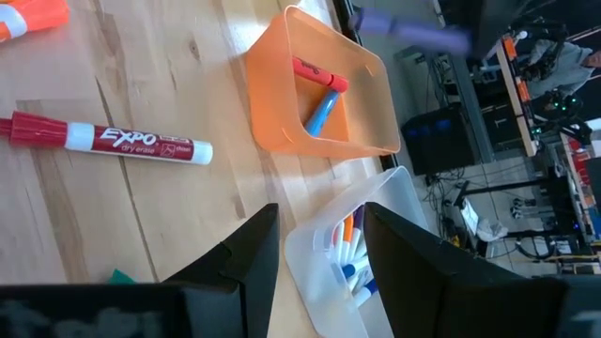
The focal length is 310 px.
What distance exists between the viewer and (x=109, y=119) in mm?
204

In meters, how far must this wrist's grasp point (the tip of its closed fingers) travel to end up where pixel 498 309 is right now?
0.065

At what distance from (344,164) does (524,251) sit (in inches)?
147.39

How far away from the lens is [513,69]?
227.0 cm

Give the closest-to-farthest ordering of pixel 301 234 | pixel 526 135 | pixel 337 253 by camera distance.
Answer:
1. pixel 301 234
2. pixel 337 253
3. pixel 526 135

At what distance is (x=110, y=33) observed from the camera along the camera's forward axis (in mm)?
217

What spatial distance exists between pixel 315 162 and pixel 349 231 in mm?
89

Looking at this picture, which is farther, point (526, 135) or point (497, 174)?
point (497, 174)

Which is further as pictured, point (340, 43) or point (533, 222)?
point (533, 222)

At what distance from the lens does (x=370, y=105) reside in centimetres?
41.2

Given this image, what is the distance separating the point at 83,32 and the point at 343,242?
296 millimetres

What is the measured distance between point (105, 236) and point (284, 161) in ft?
0.573

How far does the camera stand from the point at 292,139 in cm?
26.2

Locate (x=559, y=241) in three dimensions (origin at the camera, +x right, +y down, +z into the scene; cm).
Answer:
(250.9, 72.6, 290.7)

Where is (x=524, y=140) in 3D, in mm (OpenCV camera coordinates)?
(1674, -194, 2240)

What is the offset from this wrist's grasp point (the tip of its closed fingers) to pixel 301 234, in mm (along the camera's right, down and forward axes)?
(-8, 45, 178)

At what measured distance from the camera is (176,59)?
0.252 meters

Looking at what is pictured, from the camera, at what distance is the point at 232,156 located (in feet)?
0.892

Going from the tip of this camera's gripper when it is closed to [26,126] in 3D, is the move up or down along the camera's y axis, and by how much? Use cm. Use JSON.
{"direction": "up", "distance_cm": 4.0}

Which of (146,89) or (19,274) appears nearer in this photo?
(19,274)

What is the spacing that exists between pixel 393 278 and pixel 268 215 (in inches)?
1.63

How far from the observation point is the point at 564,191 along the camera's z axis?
2.453m

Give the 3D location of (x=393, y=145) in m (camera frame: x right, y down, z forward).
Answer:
(0.117, -0.027, 0.376)

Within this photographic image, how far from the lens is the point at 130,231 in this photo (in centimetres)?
19.9

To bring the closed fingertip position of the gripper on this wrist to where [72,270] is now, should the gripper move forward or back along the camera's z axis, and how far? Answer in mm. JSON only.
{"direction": "forward", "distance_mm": 63}

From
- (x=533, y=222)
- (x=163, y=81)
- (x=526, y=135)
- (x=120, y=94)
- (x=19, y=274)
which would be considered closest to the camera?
(x=19, y=274)

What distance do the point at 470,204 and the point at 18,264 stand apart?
11.104 feet
